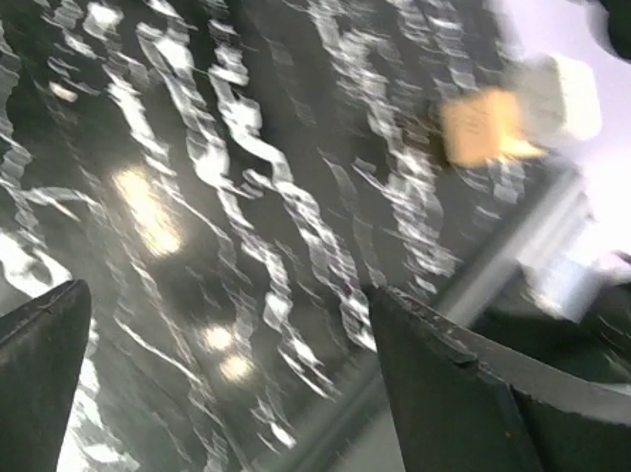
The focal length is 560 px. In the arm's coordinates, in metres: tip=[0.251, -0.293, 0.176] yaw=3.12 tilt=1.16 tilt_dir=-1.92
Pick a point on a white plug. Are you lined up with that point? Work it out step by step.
White plug: pixel (553, 85)
Where the gripper would land, going straight down: (41, 316)
Error right in the image ≈ 0.353 m
Error up in the image ≈ 0.189 m
Image right, in the arm's axes = (cos(yaw), sin(yaw)) = (cos(3.12), sin(3.12)) = (-1.000, 0.022)
Image up, in the arm's axes = (-sin(yaw), cos(yaw)) = (-0.022, -1.000)
Move = error right × image right + error up × image up = 0.353 × (-1.000, 0.022) + 0.189 × (-0.022, -1.000) = (-0.357, -0.181) m
Target = tip + move = (0.251, -0.293) + (-0.357, -0.181) = (-0.106, -0.474) m
Length of the move = √((-0.357)² + (-0.181)²) = 0.400 m
Lined up (within 0.02 m)? 0.400 ≥ 0.02, so no
